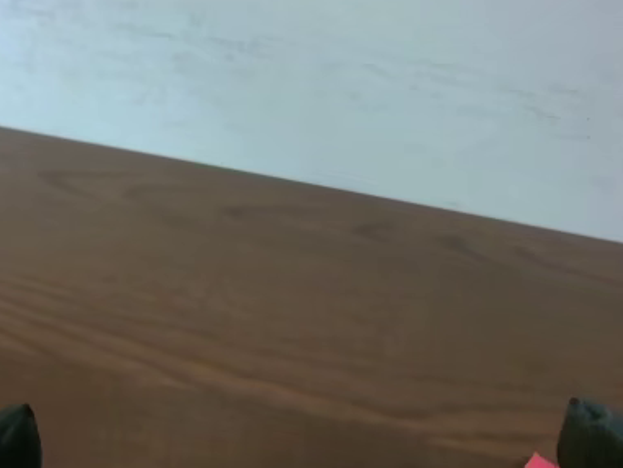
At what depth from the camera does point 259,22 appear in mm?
547

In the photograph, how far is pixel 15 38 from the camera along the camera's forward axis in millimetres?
594

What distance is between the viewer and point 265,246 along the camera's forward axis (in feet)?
1.582

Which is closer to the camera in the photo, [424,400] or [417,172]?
[424,400]

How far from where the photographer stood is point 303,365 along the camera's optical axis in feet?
1.163

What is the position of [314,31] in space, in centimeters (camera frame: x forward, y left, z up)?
(54.4, -0.3, 20.4)

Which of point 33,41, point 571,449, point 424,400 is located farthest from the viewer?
point 33,41

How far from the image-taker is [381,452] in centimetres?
30.2

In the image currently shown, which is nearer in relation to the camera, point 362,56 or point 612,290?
point 612,290

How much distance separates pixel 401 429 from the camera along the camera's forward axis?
320 mm

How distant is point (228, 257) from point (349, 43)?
25.5cm

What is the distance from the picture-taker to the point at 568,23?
20.02 inches

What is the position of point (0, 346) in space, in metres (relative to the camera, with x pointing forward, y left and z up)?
(0.327, 0.197, -0.071)

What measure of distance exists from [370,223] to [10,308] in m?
0.337

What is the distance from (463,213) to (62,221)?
0.417 meters

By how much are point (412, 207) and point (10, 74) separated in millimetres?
493

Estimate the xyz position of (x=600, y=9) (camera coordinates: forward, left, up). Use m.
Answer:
(0.500, -0.266, 0.207)

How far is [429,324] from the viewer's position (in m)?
0.416

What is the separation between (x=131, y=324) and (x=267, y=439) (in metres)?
0.132

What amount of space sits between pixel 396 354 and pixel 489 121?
0.294 meters

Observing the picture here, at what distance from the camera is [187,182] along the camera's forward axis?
0.577 m

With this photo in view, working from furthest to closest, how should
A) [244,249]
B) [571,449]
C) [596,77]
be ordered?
[596,77] → [244,249] → [571,449]

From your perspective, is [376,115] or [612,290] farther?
[376,115]
